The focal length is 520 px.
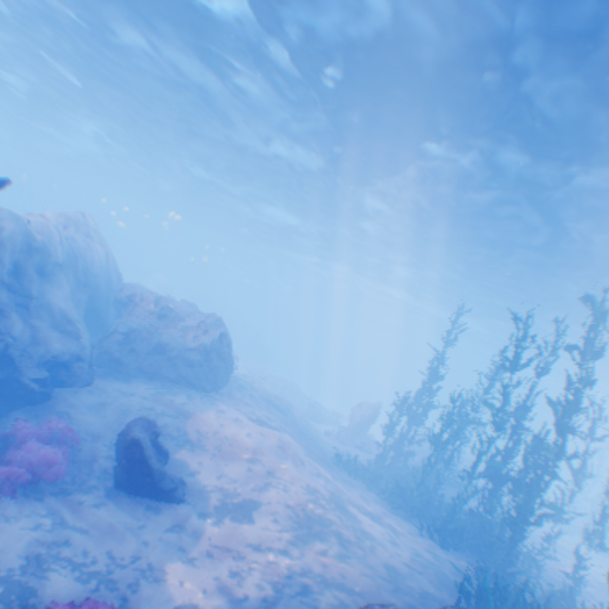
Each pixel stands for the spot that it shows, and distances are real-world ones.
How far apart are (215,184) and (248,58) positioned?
18987mm

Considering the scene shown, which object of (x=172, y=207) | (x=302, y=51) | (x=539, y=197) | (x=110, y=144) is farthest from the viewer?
(x=172, y=207)

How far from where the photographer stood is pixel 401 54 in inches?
667

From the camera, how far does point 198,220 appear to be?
2156 inches

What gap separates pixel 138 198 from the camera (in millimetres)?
56873

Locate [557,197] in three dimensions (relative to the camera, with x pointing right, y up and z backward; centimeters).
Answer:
(927, 382, -2164)

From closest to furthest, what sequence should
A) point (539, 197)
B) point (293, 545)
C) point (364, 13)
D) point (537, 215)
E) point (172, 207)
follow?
point (293, 545) < point (364, 13) < point (539, 197) < point (537, 215) < point (172, 207)

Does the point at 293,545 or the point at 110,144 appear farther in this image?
the point at 110,144

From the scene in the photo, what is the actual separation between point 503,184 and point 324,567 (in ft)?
56.2

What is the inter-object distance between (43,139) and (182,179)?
54.1ft

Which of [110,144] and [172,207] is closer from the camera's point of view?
[110,144]

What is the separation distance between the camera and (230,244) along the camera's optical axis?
61769 mm

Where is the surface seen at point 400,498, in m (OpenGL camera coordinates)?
(3.19, -6.68, -17.74)

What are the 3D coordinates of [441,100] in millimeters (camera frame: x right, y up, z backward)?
(4202, 6375, -18428)

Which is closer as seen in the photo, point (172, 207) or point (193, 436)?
point (193, 436)

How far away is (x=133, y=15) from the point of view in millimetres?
20474

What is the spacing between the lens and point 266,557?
10073mm

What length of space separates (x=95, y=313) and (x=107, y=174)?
34565 mm

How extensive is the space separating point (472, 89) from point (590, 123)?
11.2 feet

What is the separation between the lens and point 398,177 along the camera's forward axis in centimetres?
2544

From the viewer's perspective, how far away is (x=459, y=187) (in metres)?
24.0

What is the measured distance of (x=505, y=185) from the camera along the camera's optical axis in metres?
22.3

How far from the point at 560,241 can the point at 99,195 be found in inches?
2207
